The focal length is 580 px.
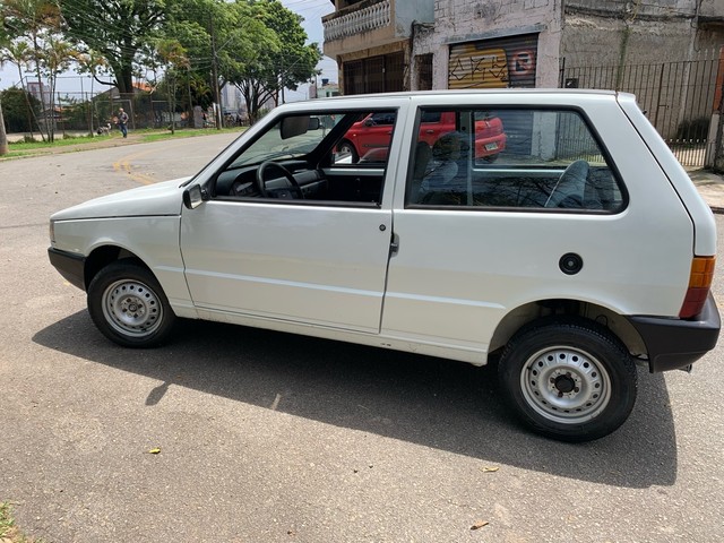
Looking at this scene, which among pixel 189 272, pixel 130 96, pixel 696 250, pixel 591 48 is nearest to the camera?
pixel 696 250

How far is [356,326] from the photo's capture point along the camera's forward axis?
3584 millimetres

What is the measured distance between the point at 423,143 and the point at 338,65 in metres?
21.4

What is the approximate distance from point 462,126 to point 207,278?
76.7 inches

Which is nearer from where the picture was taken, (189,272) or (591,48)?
(189,272)

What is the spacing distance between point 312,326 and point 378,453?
96cm

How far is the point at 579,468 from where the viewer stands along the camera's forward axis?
3.01 meters

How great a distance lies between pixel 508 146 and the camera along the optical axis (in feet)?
11.1

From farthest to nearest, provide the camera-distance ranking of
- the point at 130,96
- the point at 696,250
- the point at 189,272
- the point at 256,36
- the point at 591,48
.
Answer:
the point at 256,36 → the point at 130,96 → the point at 591,48 → the point at 189,272 → the point at 696,250

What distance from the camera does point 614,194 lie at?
2.97 metres

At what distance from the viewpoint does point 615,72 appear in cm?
1574

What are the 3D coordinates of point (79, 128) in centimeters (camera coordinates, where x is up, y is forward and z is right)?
(928, 3766, -1829)

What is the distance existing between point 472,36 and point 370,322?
1474 centimetres

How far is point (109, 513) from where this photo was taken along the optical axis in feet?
8.78

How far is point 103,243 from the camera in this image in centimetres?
422

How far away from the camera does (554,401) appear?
3.22 m

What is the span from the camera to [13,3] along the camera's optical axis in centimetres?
2719

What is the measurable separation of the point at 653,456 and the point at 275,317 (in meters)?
2.36

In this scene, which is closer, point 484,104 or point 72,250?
point 484,104

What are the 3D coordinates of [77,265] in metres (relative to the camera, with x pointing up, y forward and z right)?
(0.05, 4.38, -2.14)

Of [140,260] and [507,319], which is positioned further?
[140,260]

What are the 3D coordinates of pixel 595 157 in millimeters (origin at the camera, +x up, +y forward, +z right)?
(610, 3115, 1253)

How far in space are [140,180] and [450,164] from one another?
36.5 ft
